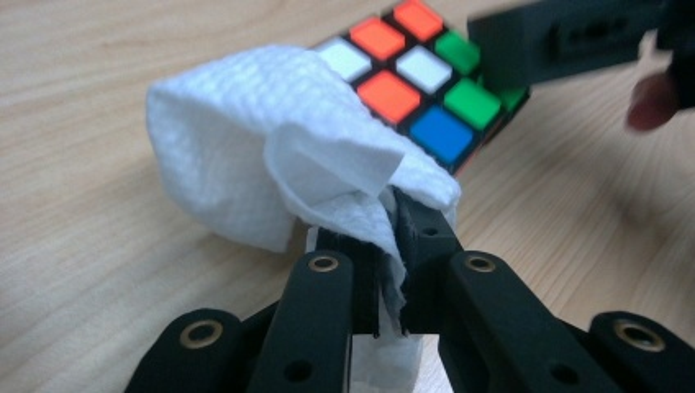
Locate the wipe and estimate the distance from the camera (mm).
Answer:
(271, 148), 74 mm

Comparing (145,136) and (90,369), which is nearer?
(90,369)

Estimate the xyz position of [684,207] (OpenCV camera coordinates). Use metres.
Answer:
(0.185, 0.006, 0.194)

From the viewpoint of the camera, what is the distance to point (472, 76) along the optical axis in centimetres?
11.3

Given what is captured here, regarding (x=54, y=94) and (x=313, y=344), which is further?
(x=54, y=94)

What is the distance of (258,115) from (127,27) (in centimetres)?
14.4

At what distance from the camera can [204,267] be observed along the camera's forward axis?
0.403ft

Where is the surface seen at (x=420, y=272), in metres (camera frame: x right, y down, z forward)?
(0.015, 0.016, 0.074)

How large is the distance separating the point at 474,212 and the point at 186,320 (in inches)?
5.18

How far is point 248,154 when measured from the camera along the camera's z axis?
80 mm

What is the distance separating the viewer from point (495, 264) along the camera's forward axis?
2.69 inches

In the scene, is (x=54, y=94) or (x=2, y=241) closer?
(x=2, y=241)

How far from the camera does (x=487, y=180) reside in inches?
6.73

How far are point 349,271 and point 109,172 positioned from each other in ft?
0.37

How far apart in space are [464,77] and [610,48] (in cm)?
3.9

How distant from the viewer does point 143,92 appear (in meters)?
0.15

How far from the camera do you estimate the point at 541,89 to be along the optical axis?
8.56 inches

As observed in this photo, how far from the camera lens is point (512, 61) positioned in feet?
0.34
